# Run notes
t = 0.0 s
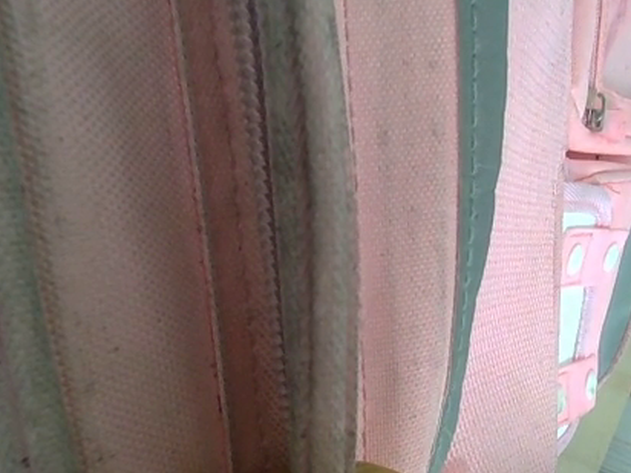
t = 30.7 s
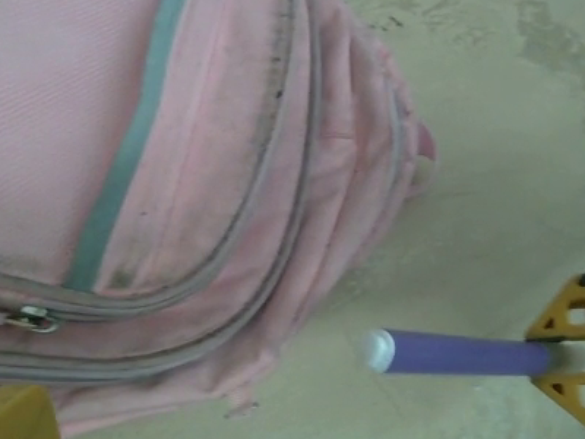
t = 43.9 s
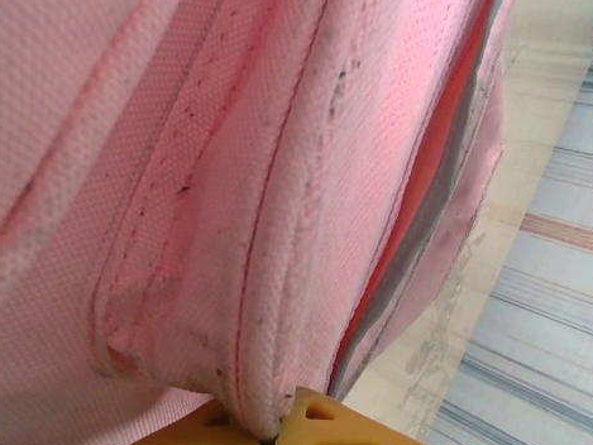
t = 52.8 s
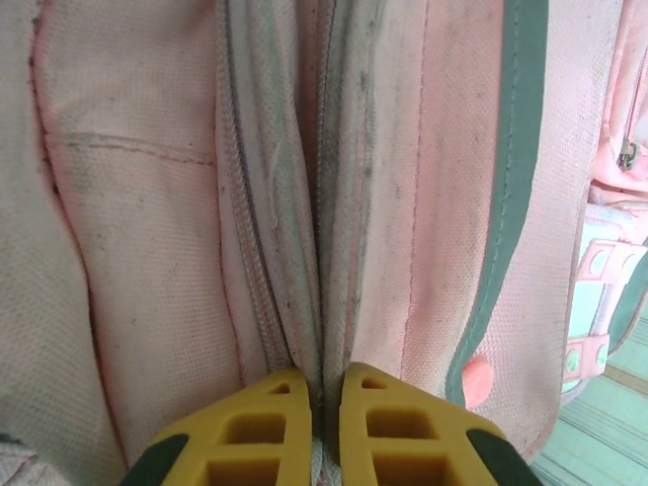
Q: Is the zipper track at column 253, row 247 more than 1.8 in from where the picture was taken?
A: Yes.
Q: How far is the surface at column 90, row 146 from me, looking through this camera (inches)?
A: ~2.8 in.
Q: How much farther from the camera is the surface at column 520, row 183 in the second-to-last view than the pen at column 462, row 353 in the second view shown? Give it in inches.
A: 15.5 in.
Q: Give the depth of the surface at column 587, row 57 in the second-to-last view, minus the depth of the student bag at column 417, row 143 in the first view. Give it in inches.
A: 22.6 in.
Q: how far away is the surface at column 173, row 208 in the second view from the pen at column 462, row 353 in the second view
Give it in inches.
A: ~4.8 in.
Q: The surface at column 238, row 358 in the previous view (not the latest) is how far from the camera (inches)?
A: ~2.8 in.
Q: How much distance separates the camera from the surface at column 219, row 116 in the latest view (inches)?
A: ~3.2 in.
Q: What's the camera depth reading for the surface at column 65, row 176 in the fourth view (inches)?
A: ~2.7 in.
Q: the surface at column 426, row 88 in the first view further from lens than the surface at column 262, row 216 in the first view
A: Yes.
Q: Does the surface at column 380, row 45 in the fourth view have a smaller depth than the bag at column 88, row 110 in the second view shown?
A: Yes.
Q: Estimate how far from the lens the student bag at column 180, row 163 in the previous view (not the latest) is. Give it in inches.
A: ~3.2 in.
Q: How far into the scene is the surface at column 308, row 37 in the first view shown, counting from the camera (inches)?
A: ~2.7 in.
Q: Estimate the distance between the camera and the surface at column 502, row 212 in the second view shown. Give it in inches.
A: ~15.5 in.
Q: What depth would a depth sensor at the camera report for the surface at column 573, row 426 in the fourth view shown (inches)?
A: ~27.9 in.
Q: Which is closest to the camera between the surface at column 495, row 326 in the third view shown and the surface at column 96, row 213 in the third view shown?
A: The surface at column 96, row 213 in the third view shown.
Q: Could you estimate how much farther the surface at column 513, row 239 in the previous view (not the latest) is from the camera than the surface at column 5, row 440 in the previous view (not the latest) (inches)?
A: ~23.4 in.
